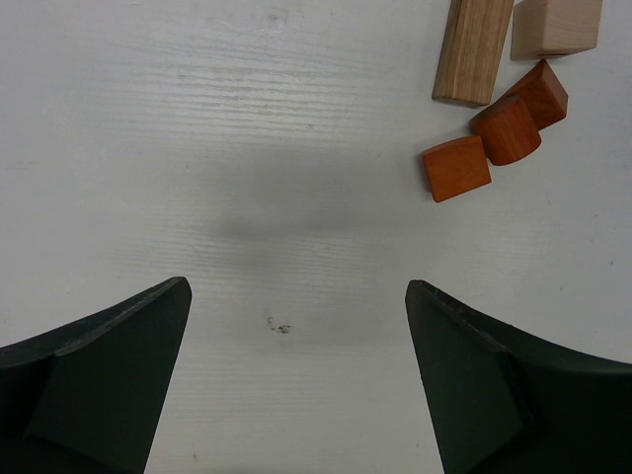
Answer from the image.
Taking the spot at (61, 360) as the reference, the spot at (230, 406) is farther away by 19.3 cm.
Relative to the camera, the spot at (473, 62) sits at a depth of 21.2 cm.
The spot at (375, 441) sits 28.7 cm from the camera.
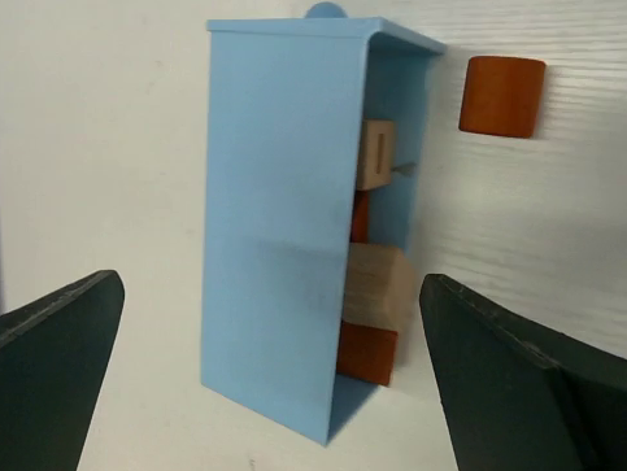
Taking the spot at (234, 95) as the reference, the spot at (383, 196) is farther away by 5.9 cm.
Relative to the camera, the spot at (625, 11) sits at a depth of 19.8 cm.
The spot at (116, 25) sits 31.5 cm from the camera.
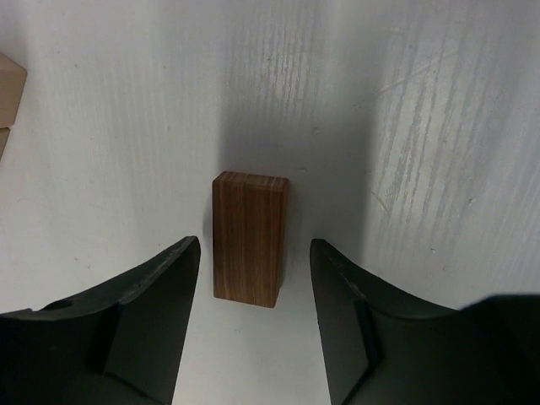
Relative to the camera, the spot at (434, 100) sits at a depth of 11.9 cm.
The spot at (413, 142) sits 12.6 cm from the camera.
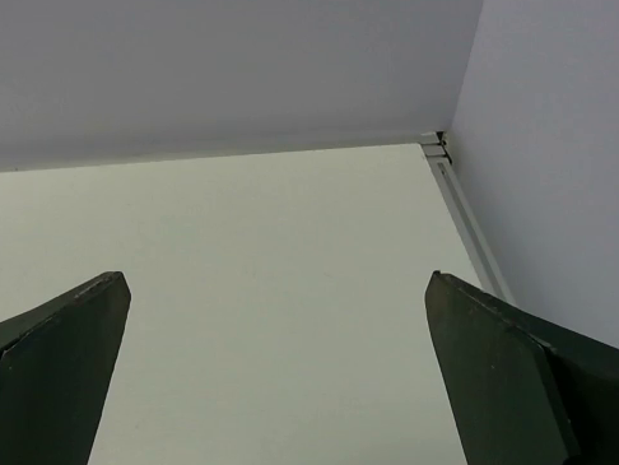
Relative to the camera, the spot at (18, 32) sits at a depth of 61.4 cm.
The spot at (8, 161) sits 76.1 cm from the camera.
